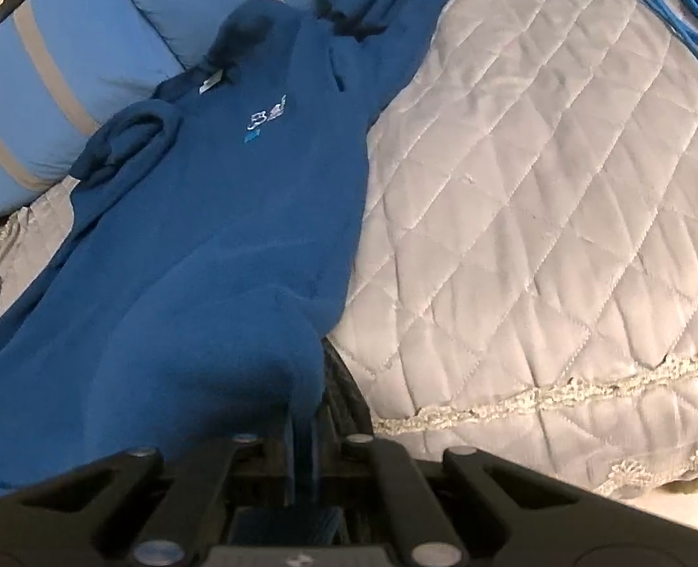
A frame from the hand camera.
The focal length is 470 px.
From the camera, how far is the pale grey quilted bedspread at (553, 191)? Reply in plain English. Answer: I'd estimate 27.1 cm.
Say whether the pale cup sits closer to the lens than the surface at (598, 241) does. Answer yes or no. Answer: I can't tell, because I don't see any pale cup.
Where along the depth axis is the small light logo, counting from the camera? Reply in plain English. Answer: Roughly 48.1 cm.
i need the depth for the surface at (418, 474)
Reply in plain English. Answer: That's 8.1 cm.
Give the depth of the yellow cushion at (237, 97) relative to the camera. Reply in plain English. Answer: The camera can't see the yellow cushion from here.
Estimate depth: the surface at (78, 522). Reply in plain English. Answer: Depth: 5.5 cm.
